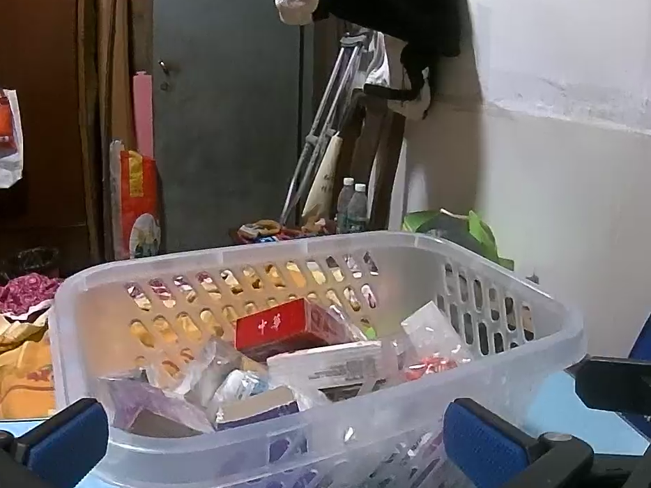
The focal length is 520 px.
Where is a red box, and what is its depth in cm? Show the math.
Position in the image: (272, 324)
Edge pixels: (234, 341), (337, 316)
Apparent span = √((337 − 234)² + (341 − 316)²) = 106 px
Actual span ≈ 7.1 cm
Distance from the camera = focal length × actual span ÷ apparent span = 520 × 7.1 ÷ 106 = 34.8 cm
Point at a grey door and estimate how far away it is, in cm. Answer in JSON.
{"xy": [226, 70], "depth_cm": 248.1}
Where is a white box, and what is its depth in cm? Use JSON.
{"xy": [331, 369], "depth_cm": 30.2}
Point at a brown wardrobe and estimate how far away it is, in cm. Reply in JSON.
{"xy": [3, 21], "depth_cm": 183.3}
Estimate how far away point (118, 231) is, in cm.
247.6
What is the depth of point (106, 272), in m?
0.322
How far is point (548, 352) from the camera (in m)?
0.243
